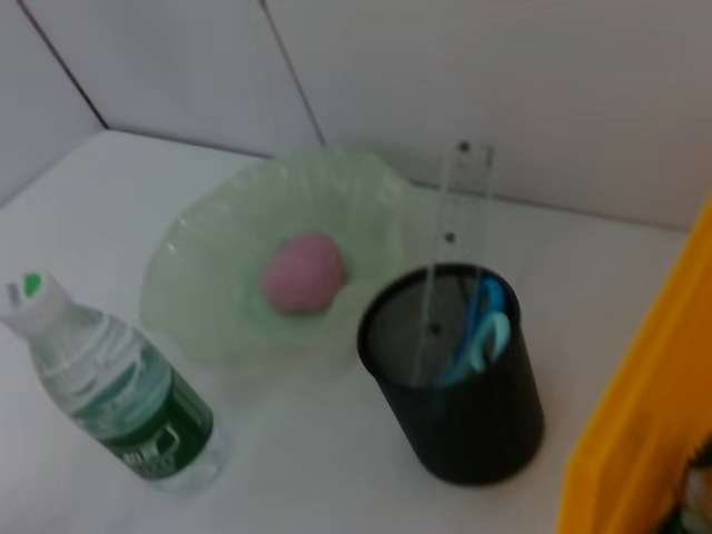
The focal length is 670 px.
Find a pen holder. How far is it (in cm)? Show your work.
Pixel: (473, 431)
Opposite edges: (383, 392), (529, 360)
Apparent size = sqrt((529 - 383)^2 + (392 - 360)^2) = 149 px
True size: about 7.3 cm
Distance = focal length * true size / apparent size = 670 * 7.3 / 149 = 32.8 cm
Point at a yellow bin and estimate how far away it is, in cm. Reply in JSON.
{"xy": [651, 423], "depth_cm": 28.0}
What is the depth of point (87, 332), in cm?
35.7
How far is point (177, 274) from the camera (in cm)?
54.0
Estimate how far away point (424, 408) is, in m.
0.326
